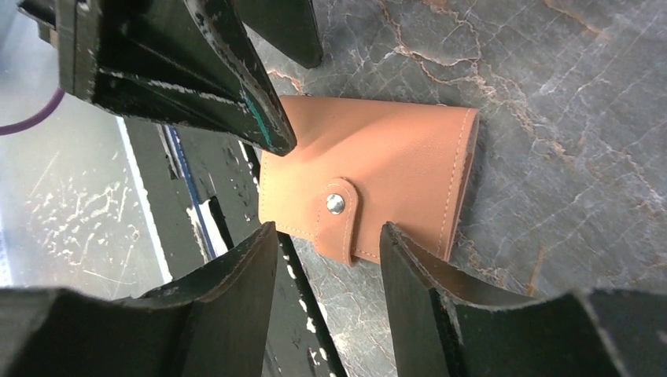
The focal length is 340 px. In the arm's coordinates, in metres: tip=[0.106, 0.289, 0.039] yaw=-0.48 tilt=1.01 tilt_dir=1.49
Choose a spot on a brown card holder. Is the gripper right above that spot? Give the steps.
Brown card holder: pixel (381, 156)
Going straight down, the gripper lands at: (342, 225)
Offset right in the picture ≈ 0.019 m
Offset up in the picture ≈ 0.031 m
Picture right, in the arm's axes = (cos(yaw), sin(yaw)) = (cos(-0.48), sin(-0.48)) = (0.887, -0.462)
Picture up, in the arm's axes = (-sin(yaw), cos(yaw)) = (0.462, 0.887)
Move = offset right × picture right + offset up × picture up = 0.019 × (0.887, -0.462) + 0.031 × (0.462, 0.887) = (0.031, 0.019) m
Target = tip + move = (0.106, 0.289) + (0.031, 0.019) = (0.137, 0.308) m
Distance to move = √(0.031² + 0.019²) = 0.036 m
Lined up (within 0.02 m)? 0.036 ≥ 0.02, so no
